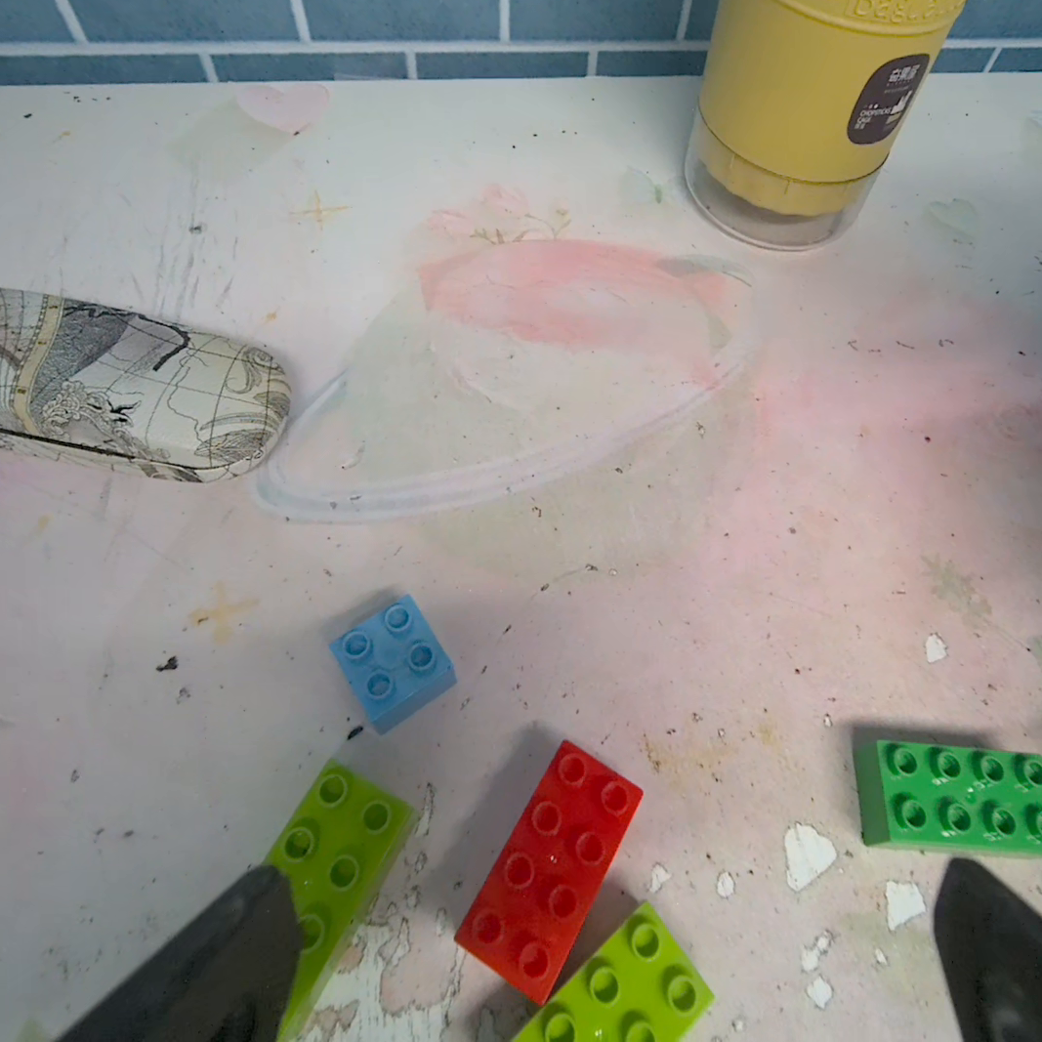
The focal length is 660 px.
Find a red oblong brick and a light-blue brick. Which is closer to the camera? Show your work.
Red oblong brick: at (551, 869), depth ≈ 20.6 cm
Light-blue brick: at (391, 662), depth ≈ 23.1 cm
Compare the depths: 20.6 < 23.1
Closer to the camera: red oblong brick
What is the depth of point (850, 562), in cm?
29.2
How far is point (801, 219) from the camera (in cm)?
36.9
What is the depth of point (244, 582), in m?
0.26
